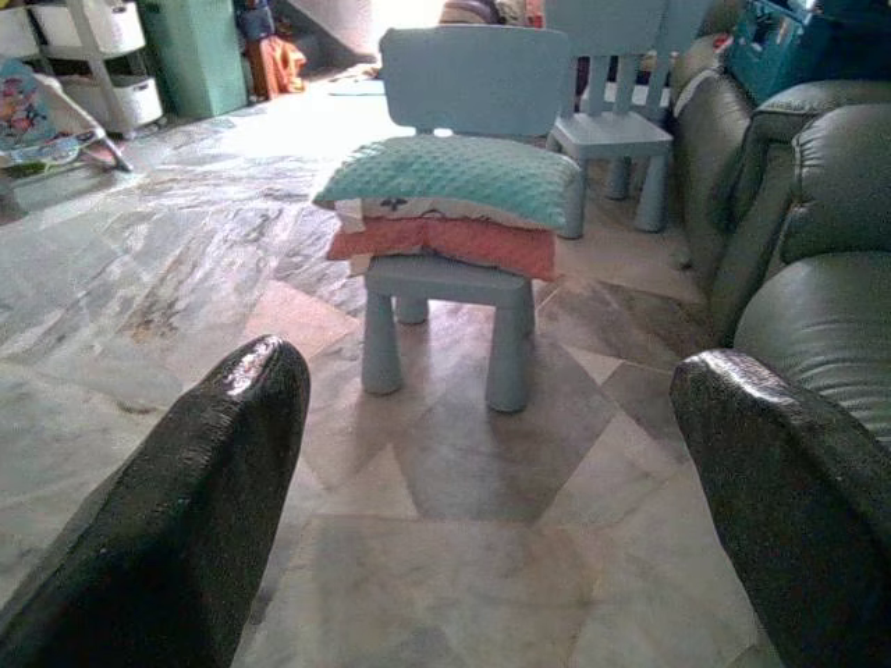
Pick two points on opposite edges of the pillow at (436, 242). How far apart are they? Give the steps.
True size: about 40.6 cm
Edge pixels: (338, 233), (554, 254)
Apparent size = sqrt((554 - 338)^2 + (254 - 233)^2) = 217 px
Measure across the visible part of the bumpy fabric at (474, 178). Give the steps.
True size: about 42.6 cm
Edge pixels: (339, 165), (568, 188)
Apparent size = sqrt((568 - 339)^2 + (188 - 165)^2) = 230 px
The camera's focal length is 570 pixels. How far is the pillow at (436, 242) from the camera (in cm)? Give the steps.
Depth = focal length * true size / apparent size = 570 * 40.6 / 217 = 106.6 cm
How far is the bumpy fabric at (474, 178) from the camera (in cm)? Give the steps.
Depth = focal length * true size / apparent size = 570 * 42.6 / 230 = 105.6 cm
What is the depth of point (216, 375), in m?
0.084
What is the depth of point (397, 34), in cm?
113.2
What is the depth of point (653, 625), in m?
0.855
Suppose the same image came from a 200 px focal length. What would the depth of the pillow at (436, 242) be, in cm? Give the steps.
Depth = focal length * true size / apparent size = 200 * 40.6 / 217 = 37.4 cm
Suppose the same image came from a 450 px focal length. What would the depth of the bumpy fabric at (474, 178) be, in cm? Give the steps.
Depth = focal length * true size / apparent size = 450 * 42.6 / 230 = 83.3 cm
